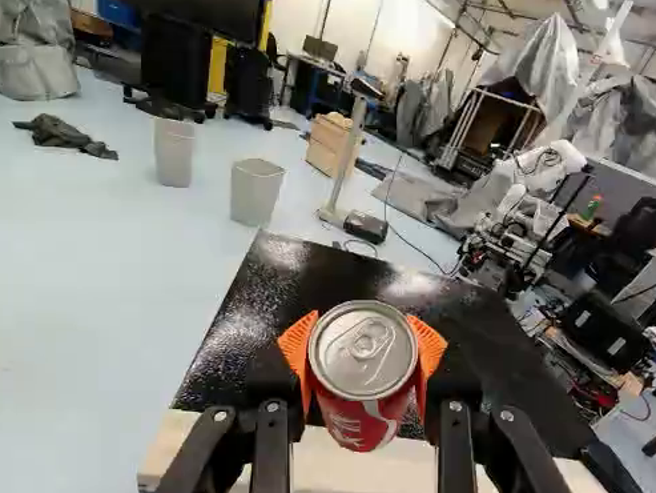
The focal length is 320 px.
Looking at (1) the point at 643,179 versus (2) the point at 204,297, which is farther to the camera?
(1) the point at 643,179

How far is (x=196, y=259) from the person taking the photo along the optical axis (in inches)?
70.70

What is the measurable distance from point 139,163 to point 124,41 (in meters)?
3.53

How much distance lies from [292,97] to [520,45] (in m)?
4.53

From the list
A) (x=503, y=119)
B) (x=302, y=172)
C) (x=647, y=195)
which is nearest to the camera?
(x=647, y=195)

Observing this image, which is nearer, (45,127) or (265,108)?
(45,127)

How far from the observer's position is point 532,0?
21.535 ft

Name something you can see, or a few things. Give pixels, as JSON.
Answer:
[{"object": "red can", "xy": [363, 393]}]

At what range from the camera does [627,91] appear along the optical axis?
8.968ft

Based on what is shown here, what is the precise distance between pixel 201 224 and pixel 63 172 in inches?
35.78

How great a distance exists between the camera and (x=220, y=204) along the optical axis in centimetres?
244.0

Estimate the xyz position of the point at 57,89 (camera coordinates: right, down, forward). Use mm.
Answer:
(-2550, -1474, 3431)

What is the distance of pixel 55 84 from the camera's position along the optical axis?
340.5 centimetres

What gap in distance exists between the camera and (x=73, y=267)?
59.17 inches

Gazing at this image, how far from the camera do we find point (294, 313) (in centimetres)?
41.0

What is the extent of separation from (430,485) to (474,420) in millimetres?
189

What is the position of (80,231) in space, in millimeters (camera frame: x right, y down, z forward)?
(-1221, -68, 1741)

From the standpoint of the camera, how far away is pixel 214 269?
1752 mm
